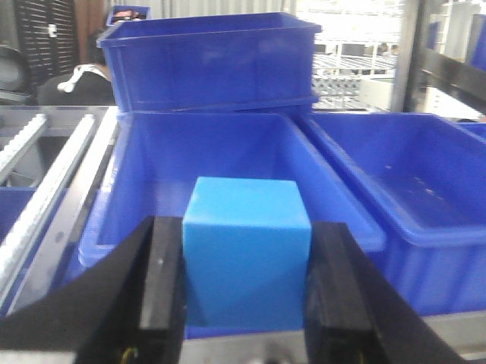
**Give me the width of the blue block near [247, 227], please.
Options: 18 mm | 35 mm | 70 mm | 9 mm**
35 mm

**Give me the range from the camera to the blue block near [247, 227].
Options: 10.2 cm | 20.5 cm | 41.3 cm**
10.2 cm

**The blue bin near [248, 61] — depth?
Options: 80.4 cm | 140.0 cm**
80.4 cm

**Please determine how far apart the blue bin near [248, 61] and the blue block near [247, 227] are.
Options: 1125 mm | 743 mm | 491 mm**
743 mm

